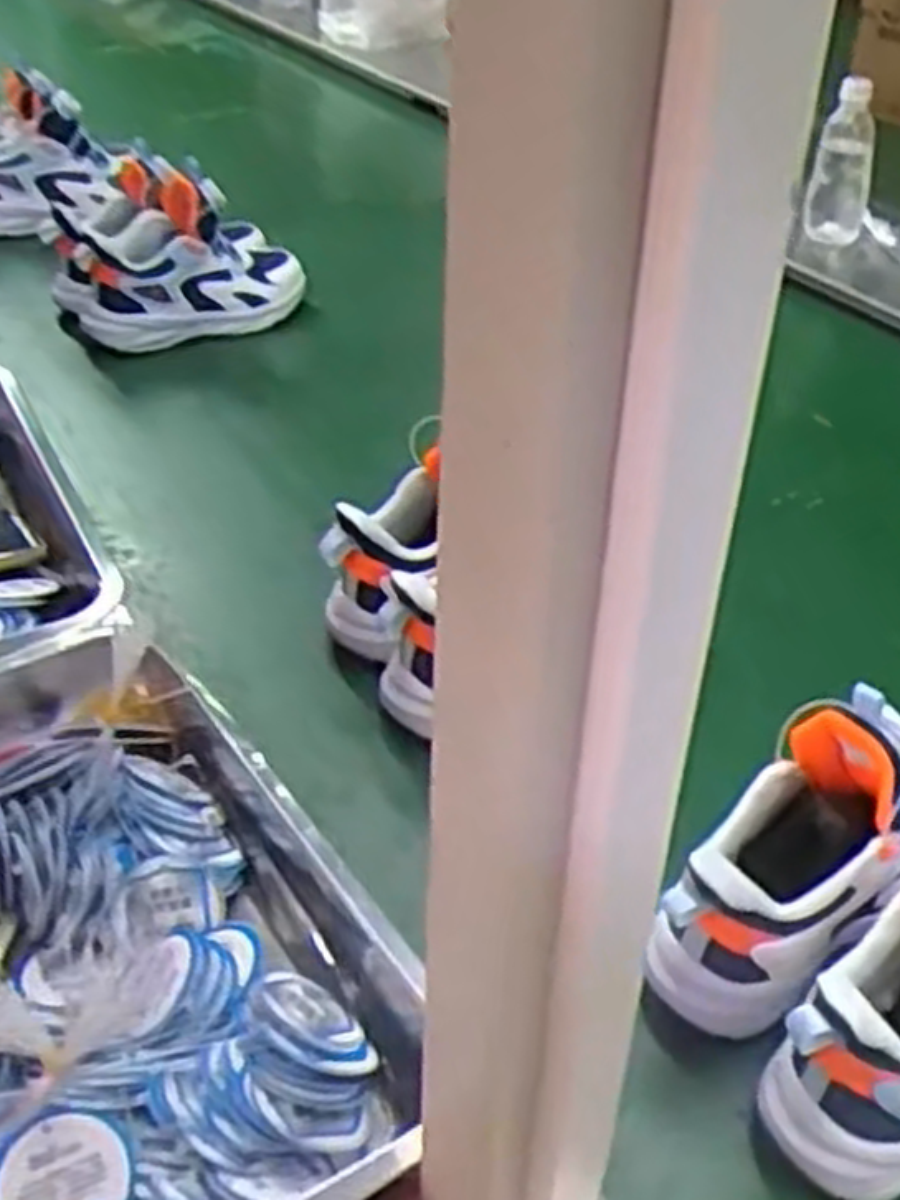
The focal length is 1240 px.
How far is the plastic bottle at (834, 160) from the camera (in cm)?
127.2
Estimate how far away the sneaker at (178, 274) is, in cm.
106.9
